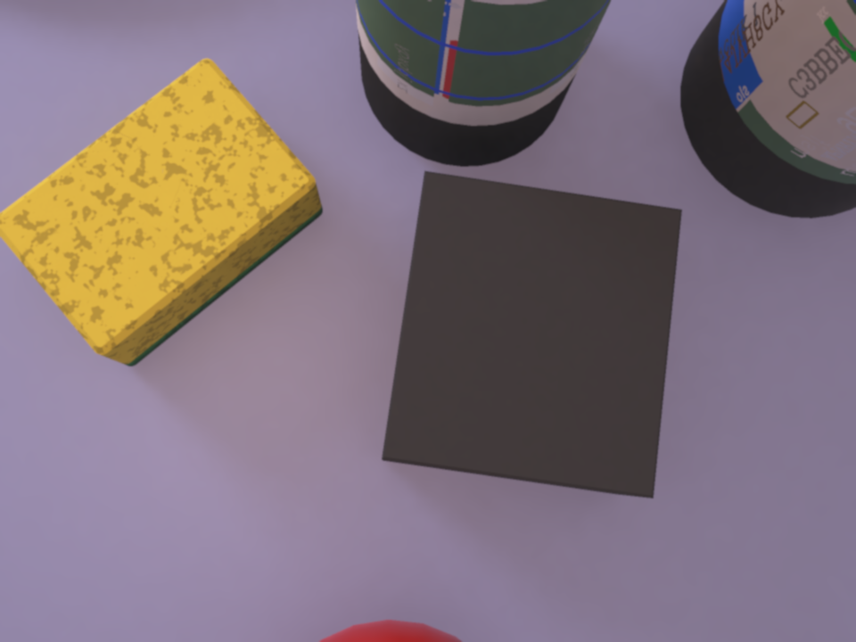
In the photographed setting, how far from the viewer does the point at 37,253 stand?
281mm

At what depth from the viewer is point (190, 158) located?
0.288m

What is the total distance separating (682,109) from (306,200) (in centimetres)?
14.3

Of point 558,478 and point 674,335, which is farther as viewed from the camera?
point 674,335

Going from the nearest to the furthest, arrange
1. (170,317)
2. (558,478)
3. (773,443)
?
(558,478) → (170,317) → (773,443)

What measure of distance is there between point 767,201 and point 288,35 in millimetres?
182

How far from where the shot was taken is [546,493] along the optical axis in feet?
1.018

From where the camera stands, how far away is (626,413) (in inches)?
10.69

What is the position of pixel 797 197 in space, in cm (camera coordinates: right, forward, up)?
(12.6, 31.0, 4.2)

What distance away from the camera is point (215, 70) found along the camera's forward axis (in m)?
0.293

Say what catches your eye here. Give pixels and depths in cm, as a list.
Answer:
- sponge [161,215]: 28.4 cm

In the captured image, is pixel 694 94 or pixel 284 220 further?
pixel 694 94

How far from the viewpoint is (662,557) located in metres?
0.308

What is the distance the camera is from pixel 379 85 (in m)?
0.296

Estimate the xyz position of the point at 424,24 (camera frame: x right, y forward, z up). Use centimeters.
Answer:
(-0.1, 23.2, 7.6)

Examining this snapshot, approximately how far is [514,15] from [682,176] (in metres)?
0.134

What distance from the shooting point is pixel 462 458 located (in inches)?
10.53

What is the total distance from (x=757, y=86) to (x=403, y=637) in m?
0.193
